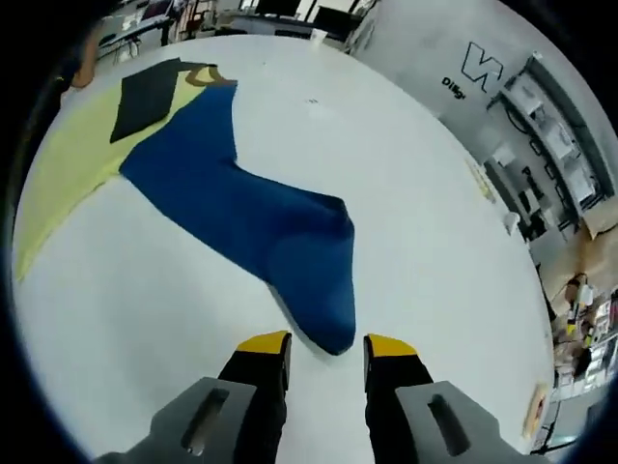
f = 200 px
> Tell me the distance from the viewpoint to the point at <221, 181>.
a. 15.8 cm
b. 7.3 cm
a
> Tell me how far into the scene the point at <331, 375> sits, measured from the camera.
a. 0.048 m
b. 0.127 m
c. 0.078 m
b
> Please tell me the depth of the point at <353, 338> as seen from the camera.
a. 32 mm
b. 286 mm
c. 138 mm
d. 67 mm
c
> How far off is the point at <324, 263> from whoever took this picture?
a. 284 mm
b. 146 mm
b
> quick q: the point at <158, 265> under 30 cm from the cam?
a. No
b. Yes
b
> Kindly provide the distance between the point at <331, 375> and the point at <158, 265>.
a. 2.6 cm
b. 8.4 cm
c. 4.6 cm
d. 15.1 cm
d
